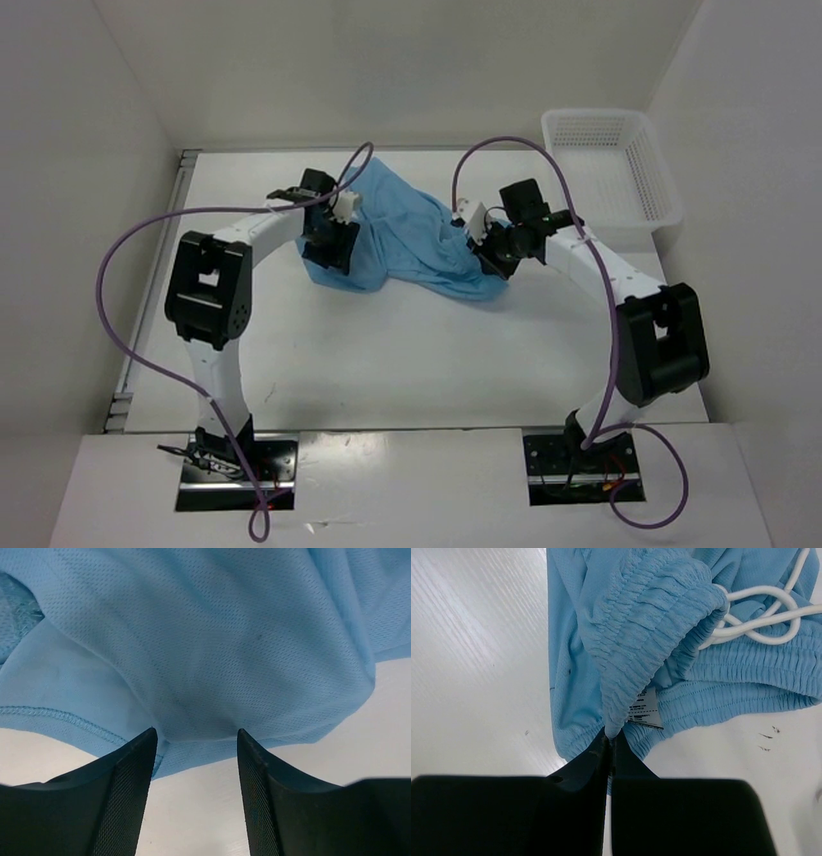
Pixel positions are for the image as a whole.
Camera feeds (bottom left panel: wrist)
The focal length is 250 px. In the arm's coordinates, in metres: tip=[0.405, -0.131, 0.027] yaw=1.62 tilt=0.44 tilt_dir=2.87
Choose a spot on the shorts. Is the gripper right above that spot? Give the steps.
Shorts: pixel (244, 644)
Where the gripper would land: (193, 724)
Gap right in the image ≈ 0.027 m
Gap up in the image ≈ 0.050 m
Image right, in the arm's axes = (cos(yaw), sin(yaw)) = (cos(1.62), sin(1.62)) = (-0.049, 0.999)
Image up, in the arm's axes = (-sin(yaw), cos(yaw)) = (-0.999, -0.049)
Move = gap right × image right + gap up × image up = 0.027 × (-0.049, 0.999) + 0.050 × (-0.999, -0.049) = (-0.051, 0.025) m
New position = tip + move = (0.405, -0.131) + (-0.051, 0.025) = (0.354, -0.106) m
Distance to move = √((-0.051)² + 0.025²) = 0.057 m
Lined up (within 0.02 m)? 0.057 ≥ 0.02, so no
